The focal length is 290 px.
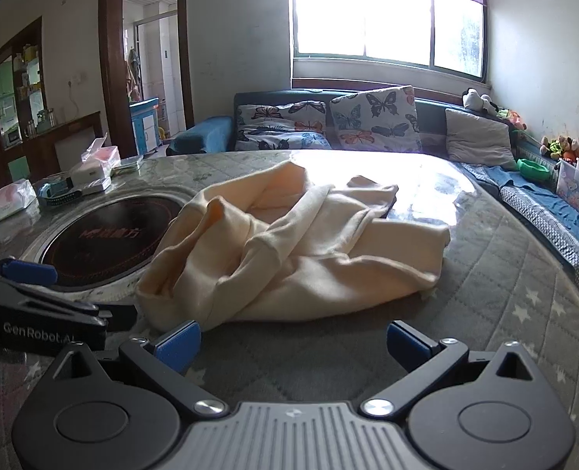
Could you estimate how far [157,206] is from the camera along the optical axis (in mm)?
403

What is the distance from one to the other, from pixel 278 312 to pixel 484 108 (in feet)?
8.092

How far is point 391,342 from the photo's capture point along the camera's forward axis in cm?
11.2

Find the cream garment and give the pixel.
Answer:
[293,253]

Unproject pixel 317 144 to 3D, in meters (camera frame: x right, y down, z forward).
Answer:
(0.165, -0.547, 1.691)

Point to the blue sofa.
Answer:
(557, 222)

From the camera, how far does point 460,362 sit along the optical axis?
69mm

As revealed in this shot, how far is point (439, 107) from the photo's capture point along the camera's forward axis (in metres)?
1.788

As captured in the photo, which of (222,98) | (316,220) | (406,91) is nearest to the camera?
(316,220)

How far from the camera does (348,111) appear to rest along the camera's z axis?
71.10 inches

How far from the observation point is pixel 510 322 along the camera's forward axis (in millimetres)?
188

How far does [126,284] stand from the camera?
25.8 cm

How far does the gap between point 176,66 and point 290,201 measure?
15.692 ft

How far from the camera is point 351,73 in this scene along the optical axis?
93.06 inches

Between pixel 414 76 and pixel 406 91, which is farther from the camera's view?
pixel 414 76

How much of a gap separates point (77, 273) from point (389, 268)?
1.103 ft

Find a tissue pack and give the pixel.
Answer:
[10,200]

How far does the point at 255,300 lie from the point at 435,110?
216.2 centimetres

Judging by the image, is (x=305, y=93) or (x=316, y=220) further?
(x=305, y=93)

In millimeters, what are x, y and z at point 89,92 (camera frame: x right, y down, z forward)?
(-1830, -1353, 1948)
